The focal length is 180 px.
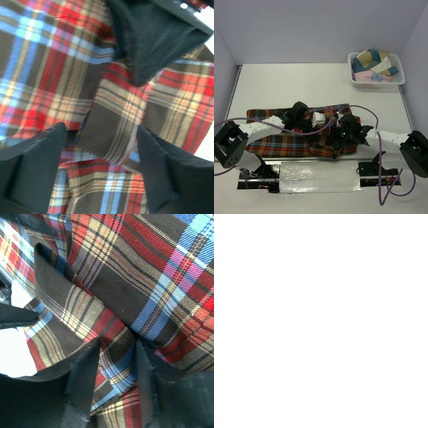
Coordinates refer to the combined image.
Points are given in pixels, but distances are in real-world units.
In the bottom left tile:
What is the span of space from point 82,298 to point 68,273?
0.095ft

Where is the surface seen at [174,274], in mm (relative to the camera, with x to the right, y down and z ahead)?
(40, -27, 99)

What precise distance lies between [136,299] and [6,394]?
101 mm

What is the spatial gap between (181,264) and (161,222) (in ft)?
0.083

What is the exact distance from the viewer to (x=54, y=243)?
169 millimetres

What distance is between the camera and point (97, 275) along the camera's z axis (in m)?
0.137

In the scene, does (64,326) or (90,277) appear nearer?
(90,277)

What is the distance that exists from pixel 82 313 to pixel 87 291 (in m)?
0.019

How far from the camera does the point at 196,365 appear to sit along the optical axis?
114 mm

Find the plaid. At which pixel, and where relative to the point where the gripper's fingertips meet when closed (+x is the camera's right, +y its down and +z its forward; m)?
(115,361), offset (-0.002, 0.014, -0.012)

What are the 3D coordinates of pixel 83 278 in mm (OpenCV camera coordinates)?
(-19, -34, 143)

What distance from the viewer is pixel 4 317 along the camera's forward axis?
130 mm

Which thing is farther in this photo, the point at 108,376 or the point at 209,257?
the point at 108,376

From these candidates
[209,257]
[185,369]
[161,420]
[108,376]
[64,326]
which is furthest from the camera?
[64,326]

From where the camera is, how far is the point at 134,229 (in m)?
0.107

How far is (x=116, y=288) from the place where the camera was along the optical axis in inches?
5.22

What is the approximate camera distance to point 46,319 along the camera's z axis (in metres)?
0.178

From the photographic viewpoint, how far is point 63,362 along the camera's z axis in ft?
0.307
